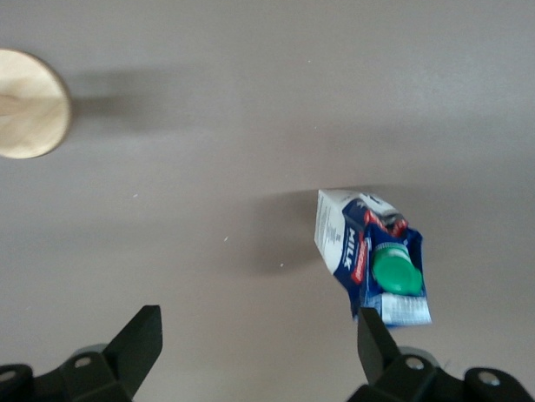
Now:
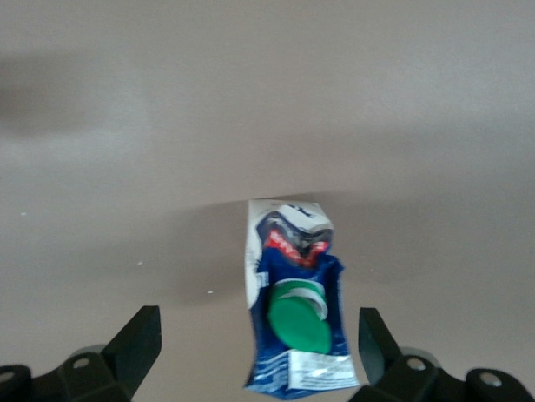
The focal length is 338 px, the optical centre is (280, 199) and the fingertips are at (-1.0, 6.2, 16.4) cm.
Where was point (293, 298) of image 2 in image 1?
[392, 255]
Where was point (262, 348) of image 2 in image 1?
[365, 291]
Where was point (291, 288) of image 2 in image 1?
[390, 248]
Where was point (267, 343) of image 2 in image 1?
[370, 287]
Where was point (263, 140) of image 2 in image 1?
[334, 140]
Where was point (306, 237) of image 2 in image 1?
[381, 218]
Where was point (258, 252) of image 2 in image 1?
[341, 229]
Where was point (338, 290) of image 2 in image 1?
[420, 253]
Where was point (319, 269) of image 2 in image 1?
[406, 238]
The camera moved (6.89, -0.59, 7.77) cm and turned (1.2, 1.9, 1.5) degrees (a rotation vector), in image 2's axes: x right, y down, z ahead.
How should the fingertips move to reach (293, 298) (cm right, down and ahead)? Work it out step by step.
Same point in image 1: (392, 255)
Lens distortion: small
Corrected for the turn = (392, 255) rotated by (-1.2, -1.9, -1.5) degrees = (382, 259)
Shift in x = 382 - 293 = 89 px
Pixels from centre = 382 - 280 = 102 px
Depth = (focal length · move right - pixels from centre · move ahead) / shift = (338 · 6.89 - 102 · 7.77) / 89 = (2328.82 - 792.54) / 89 = 1536.28 / 89 = 17.3 cm
Right of the camera = (x - centre x) · depth / focal length = (293 - 280) · 17.3 / 338 = 0.7 cm
Down from the camera = (y - centre y) · depth / focal length = (298 - 199) · 17.3 / 338 = 5.1 cm
Offset = (right, down, depth) - fingertips = (0.7, 5.1, 17.3) - (-1.0, 6.2, 16.4) = (1.7, -1.1, 0.9) cm
Between the fingers? maybe
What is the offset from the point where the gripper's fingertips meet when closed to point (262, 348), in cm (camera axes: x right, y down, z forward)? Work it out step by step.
Same point in image 1: (365, 291)
Lens distortion: small
Corrected for the turn = (365, 291) rotated by (-1.2, -1.9, -1.5) degrees = (356, 296)
Shift in x = 356 - 262 = 94 px
Pixels from centre = 356 - 280 = 76 px
Depth = (focal length · move right - pixels from centre · move ahead) / shift = (338 · 6.89 - 76 · 7.77) / 94 = (2328.82 - 590.52) / 94 = 1738.3 / 94 = 18.5 cm
Right of the camera = (x - centre x) · depth / focal length = (262 - 280) · 18.5 / 338 = -1.0 cm
Down from the camera = (y - centre y) · depth / focal length = (348 - 199) · 18.5 / 338 = 8.2 cm
Offset = (right, down, depth) - fingertips = (-1.0, 8.2, 18.5) - (-1.0, 6.2, 16.4) = (0.0, 2.0, 2.1) cm
Between the fingers? no
